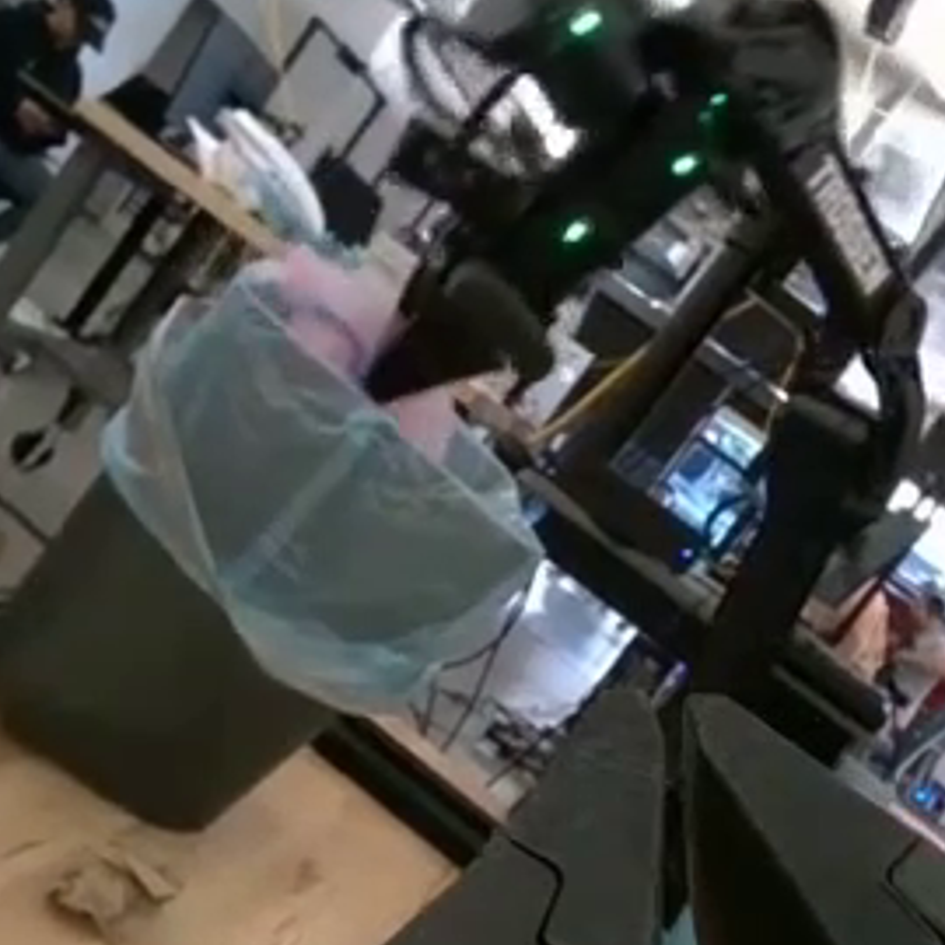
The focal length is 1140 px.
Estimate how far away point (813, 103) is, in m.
0.543
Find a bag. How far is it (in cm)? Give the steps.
Position in the image: (362, 551)
Edges: (155, 339), (467, 651)
Size in pixels = sqrt((467 - 155)**2 + (651 - 339)**2) = 441 px
Real size ~ 20.1 cm
Depth = focal length * real size / size in pixels = 1140 * 20.1 / 441 = 52.0 cm
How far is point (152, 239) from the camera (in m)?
3.216
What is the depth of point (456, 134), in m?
0.513
